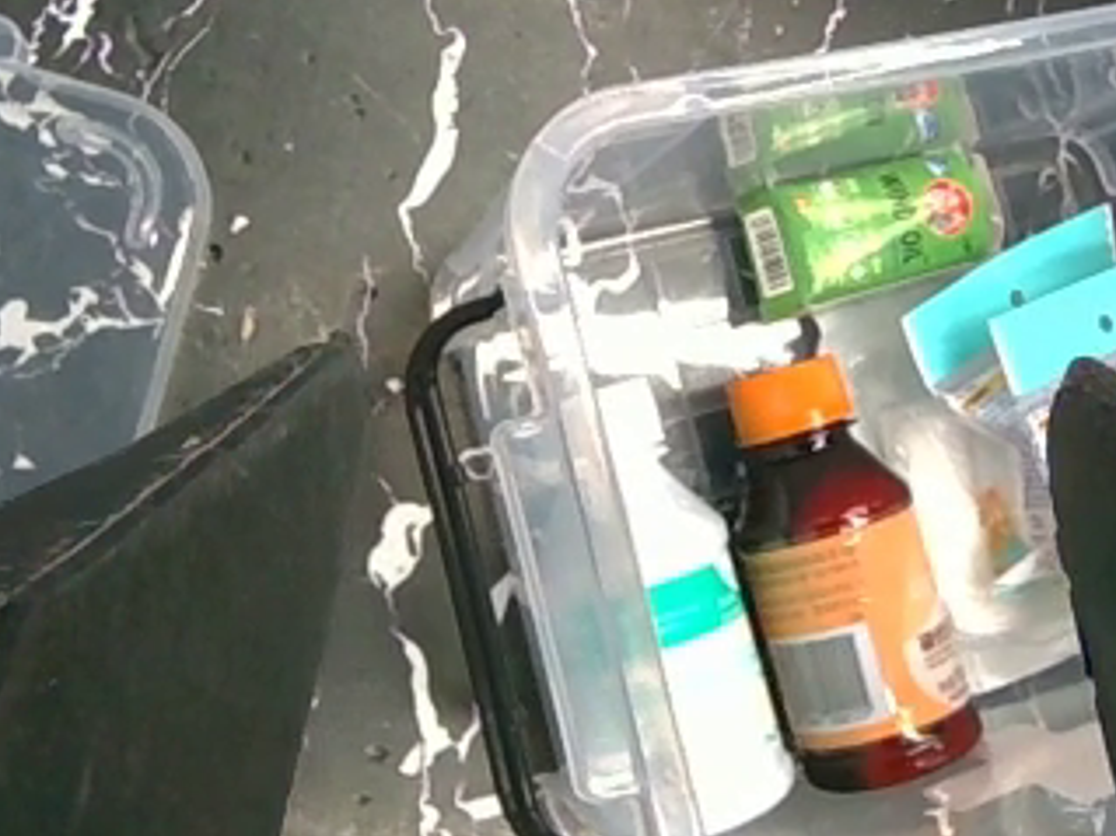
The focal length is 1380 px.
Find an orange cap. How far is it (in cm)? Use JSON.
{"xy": [785, 400], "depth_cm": 33.0}
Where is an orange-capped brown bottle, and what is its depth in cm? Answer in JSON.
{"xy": [855, 624], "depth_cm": 31.5}
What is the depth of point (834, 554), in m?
0.317
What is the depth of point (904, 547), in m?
0.320
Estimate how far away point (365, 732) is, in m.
0.315
